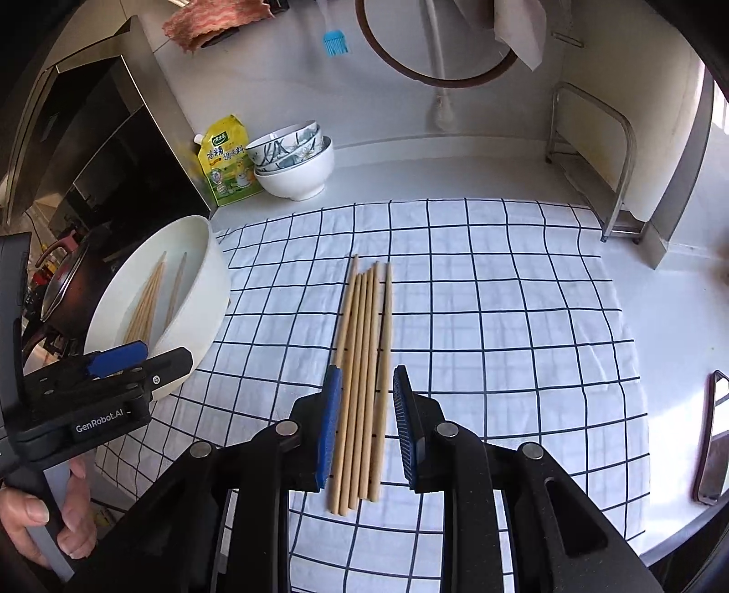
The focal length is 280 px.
How much further from the camera does the spot at pixel 485,133 appear to be than the spot at pixel 474,373 (millimeters)? Answer in a sentence.
Subtracting the depth of the spot at pixel 474,373 from that of the spot at pixel 485,133 gives 155 mm.
How much further from the camera does the spot at pixel 465,100 appear to be than the spot at pixel 269,445 (millimeters)? Answer in a sentence.
Subtracting the depth of the spot at pixel 269,445 from that of the spot at pixel 465,100 gives 266 mm.
How much further from the camera does the spot at pixel 360,251 appear to be than the spot at pixel 485,463 (millimeters)? Answer in a sentence.
Subtracting the depth of the spot at pixel 485,463 from that of the spot at pixel 360,251 gives 269 mm.
Say the depth of the spot at pixel 576,299. In millimeters, please. Answer in a sentence.
The spot at pixel 576,299 is at a depth of 229 mm.
What is the true 3D distance from the spot at pixel 485,133 to the spot at pixel 576,299 (millimeters)? Answer in a sentence.
The spot at pixel 576,299 lies at a distance from the spot at pixel 485,133 of about 327 mm.
